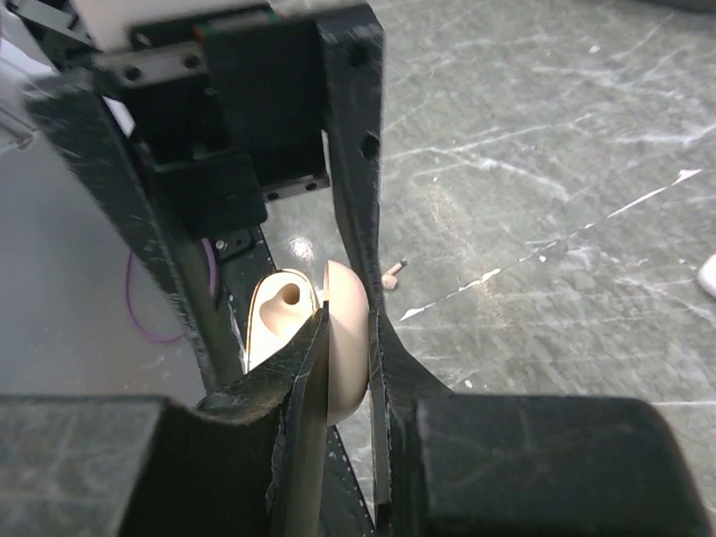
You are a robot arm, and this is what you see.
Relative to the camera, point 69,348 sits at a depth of 533 mm.
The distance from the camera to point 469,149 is 491 mm.
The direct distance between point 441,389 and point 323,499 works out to 386 mm.
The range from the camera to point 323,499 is 410 mm.
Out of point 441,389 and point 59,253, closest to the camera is point 441,389.
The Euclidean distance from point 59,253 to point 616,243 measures 674 mm.
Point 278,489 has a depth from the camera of 64 mm.
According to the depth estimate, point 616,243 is 422 mm from the camera.
